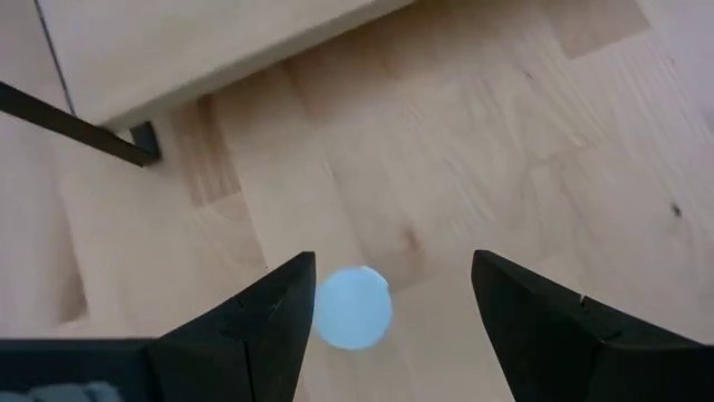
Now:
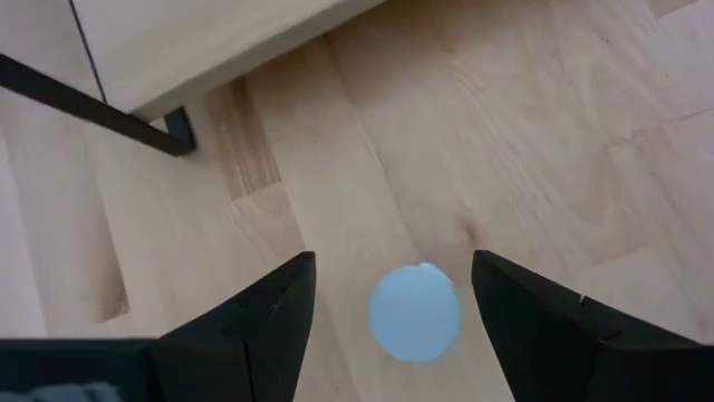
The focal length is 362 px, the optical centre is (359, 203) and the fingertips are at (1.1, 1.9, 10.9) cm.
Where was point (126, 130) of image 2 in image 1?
[93, 141]
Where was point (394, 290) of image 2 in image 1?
[338, 290]
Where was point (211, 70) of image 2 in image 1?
[184, 87]
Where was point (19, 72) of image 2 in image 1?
out of view
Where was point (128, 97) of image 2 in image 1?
[97, 111]
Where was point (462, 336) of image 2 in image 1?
[394, 327]
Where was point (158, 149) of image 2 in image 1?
[124, 159]
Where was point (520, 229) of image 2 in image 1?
[454, 237]
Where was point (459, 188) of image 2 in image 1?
[402, 200]
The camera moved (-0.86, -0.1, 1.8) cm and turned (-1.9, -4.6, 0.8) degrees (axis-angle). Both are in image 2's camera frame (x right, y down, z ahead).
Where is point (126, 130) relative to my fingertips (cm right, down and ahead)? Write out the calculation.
In image 1: (93, 141)
Lens distortion: small
Corrected for the turn = (93, 141) rotated by (1.9, 4.6, -0.8) degrees = (133, 136)
Shift in x = 133 - 126 = 7 px, too small to triangulate
Estimated depth ≈ 14.3 cm
Right of the camera = (x - centre x) · depth / focal length = (126 - 359) · 14.3 / 362 = -9.2 cm
Down from the camera = (y - centre y) · depth / focal length = (130 - 203) · 14.3 / 362 = -2.9 cm
Offset = (right, down, depth) - fingertips = (-9.2, -2.9, 14.3) - (1.1, 1.9, 10.9) = (-10.3, -4.8, 3.4) cm
Between the fingers? no
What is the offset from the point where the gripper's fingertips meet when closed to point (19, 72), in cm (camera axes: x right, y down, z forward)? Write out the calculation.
In image 1: out of view, so can't triangulate
Estimated depth ≈ 10.2 cm
Right of the camera = (x - centre x) · depth / focal length = (19 - 359) · 10.2 / 362 = -9.6 cm
Down from the camera = (y - centre y) · depth / focal length = (72 - 203) · 10.2 / 362 = -3.7 cm
Offset = (right, down, depth) - fingertips = (-9.6, -3.7, 10.2) - (1.1, 1.9, 10.9) = (-10.7, -5.6, -0.7) cm
Between the fingers? no
